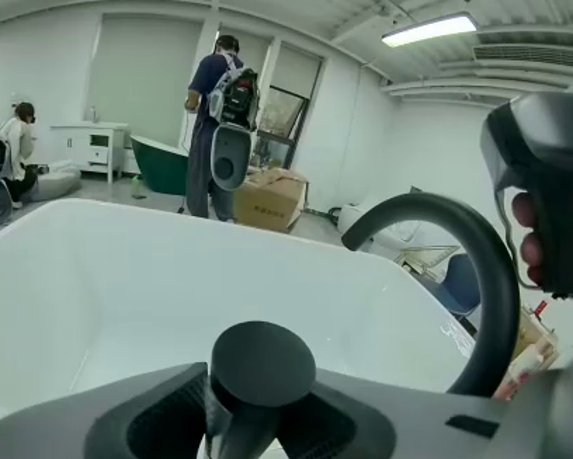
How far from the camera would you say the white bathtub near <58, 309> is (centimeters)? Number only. 37.1
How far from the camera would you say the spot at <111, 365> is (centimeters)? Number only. 45.0
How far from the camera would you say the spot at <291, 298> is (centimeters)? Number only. 84.1
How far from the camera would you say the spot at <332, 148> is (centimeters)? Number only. 363.6
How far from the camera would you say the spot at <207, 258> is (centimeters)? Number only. 70.1
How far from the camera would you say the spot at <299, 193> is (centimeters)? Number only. 231.0
